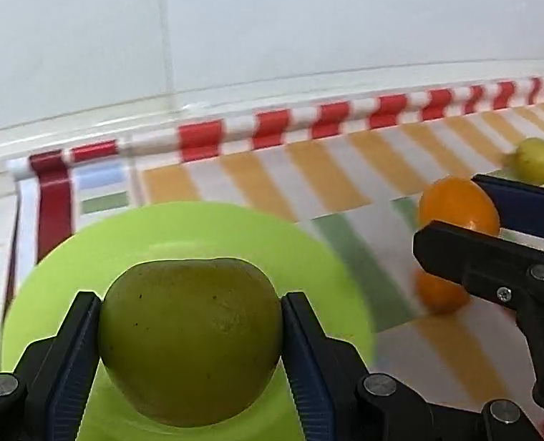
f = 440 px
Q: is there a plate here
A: yep
